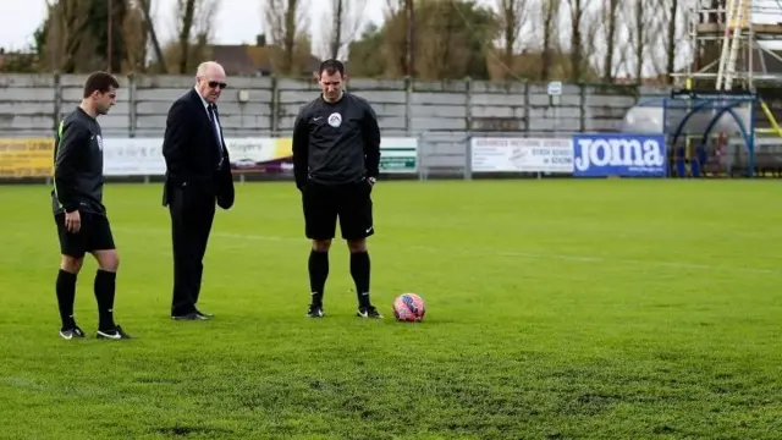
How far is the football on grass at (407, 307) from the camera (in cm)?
1088.3
